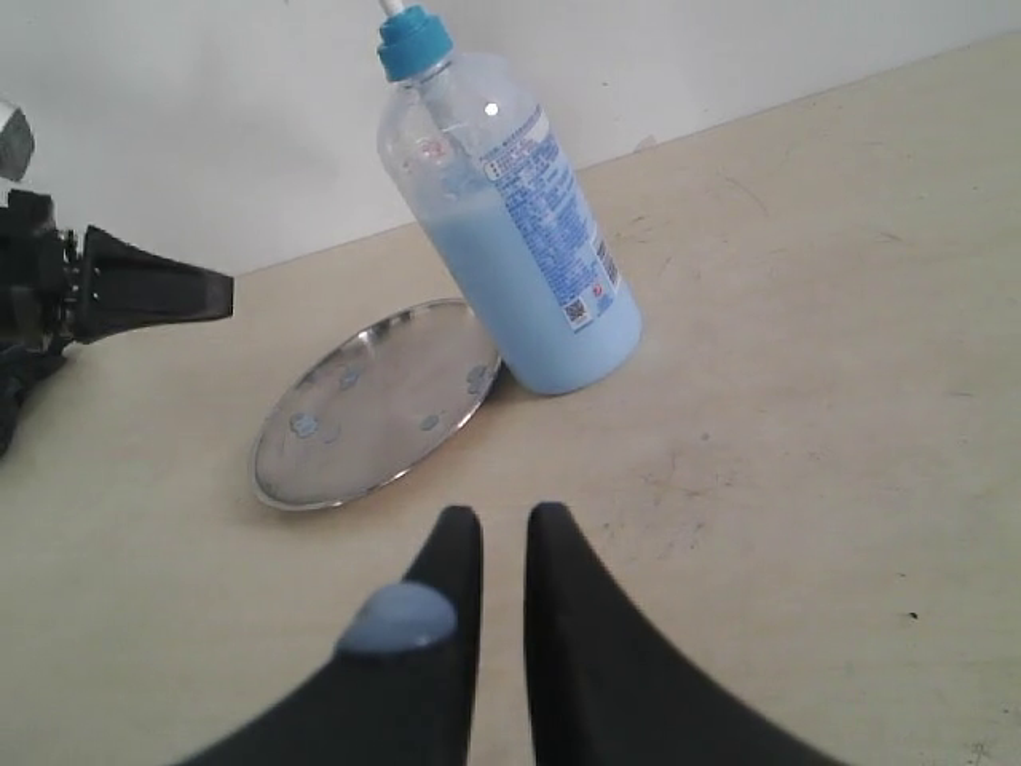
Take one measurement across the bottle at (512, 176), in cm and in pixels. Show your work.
True span ≈ 5.5 cm
Opposite edges: (425, 230), (560, 147)
Span in pixels = √((560 − 425)² + (230 − 147)²) = 158 px
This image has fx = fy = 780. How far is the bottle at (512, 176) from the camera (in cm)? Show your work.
Distance from the camera = focal length × true span ÷ span in pixels = 780 × 5.5 ÷ 158 = 27.2 cm
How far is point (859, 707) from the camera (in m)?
0.170
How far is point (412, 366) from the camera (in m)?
0.388
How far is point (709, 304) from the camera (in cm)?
31.5
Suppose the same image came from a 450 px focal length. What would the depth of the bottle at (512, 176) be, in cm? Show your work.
Distance from the camera = focal length × true span ÷ span in pixels = 450 × 5.5 ÷ 158 = 15.7 cm
